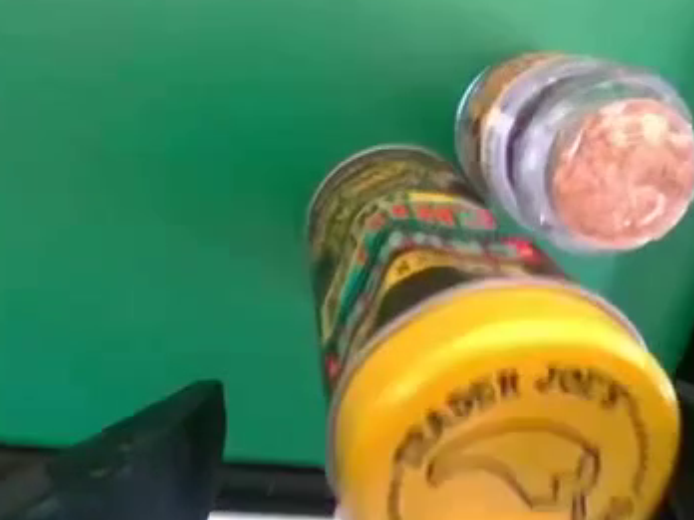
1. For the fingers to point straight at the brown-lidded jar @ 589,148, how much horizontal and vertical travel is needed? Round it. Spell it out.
right three centimetres / up four centimetres
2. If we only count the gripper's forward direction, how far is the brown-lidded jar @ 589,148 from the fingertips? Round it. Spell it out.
three centimetres
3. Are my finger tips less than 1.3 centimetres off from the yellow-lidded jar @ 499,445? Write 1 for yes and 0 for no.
0
